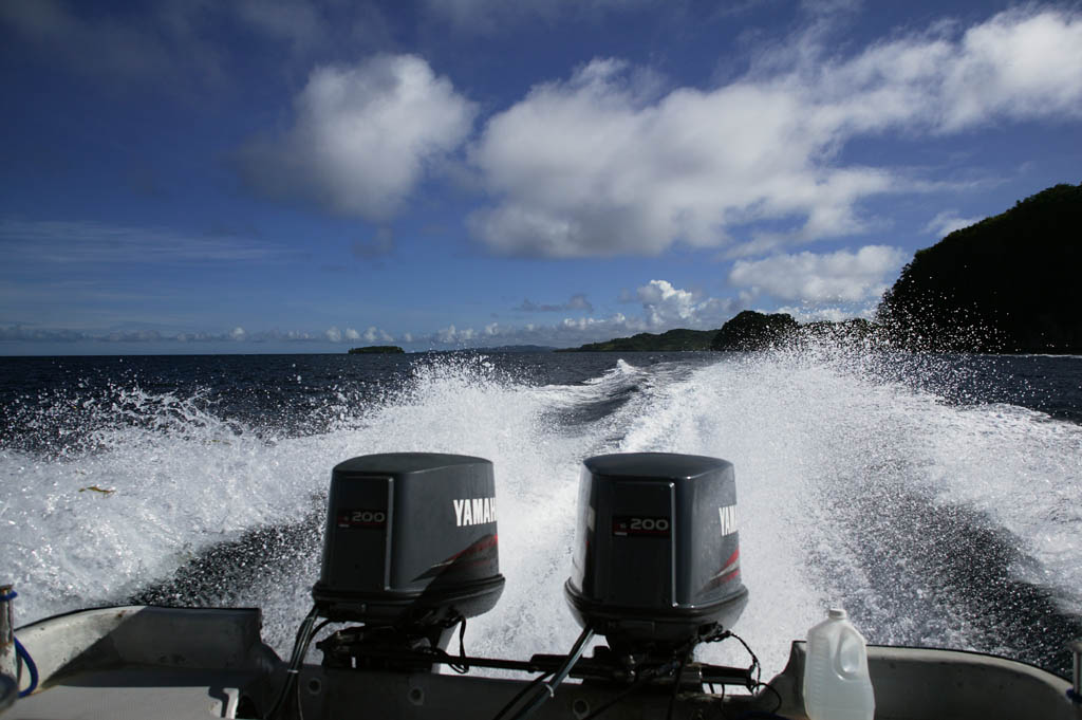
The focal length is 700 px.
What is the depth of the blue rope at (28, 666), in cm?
182.8
